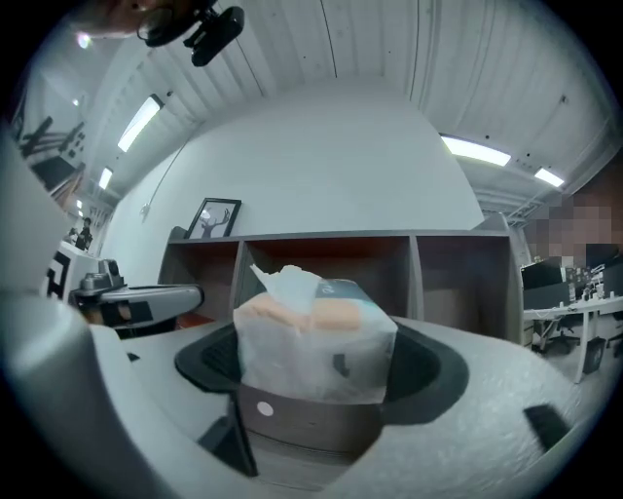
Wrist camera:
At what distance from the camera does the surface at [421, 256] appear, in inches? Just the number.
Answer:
11
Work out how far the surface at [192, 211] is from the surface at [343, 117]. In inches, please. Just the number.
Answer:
34
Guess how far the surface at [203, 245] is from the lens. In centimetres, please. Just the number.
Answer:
32
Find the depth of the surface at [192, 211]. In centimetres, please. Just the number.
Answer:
58
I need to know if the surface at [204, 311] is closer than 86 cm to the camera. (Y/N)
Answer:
Y
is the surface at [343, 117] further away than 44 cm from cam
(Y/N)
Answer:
Y
